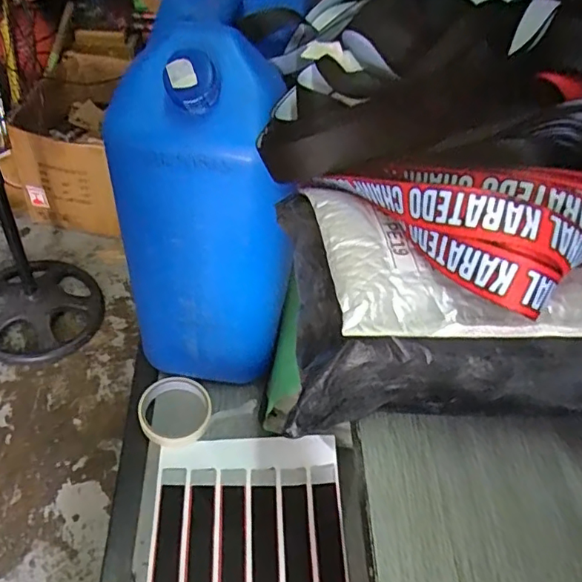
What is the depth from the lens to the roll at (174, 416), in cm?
67.7
